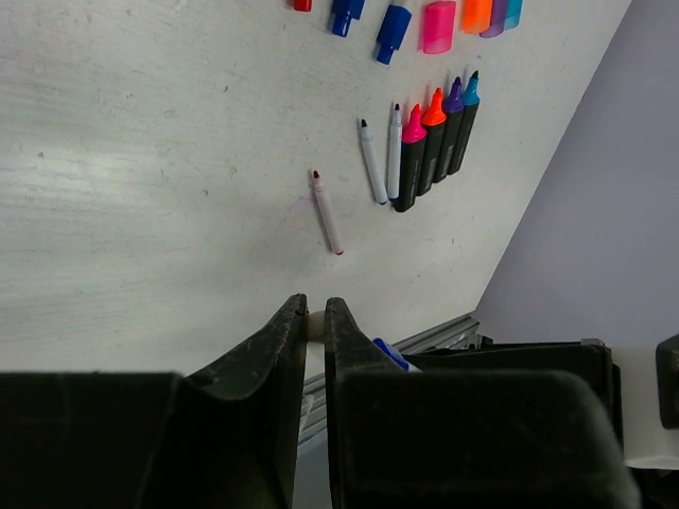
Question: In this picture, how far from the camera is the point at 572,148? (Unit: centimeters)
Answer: roughly 72.7 centimeters

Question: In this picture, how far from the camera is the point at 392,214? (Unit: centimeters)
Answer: roughly 39.4 centimeters

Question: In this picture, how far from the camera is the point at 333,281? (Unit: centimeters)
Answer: roughly 37.3 centimeters

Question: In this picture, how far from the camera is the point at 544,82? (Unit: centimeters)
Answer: roughly 52.0 centimeters

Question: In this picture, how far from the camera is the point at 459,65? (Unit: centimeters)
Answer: roughly 35.8 centimeters

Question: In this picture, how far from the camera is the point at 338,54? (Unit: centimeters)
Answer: roughly 25.1 centimeters

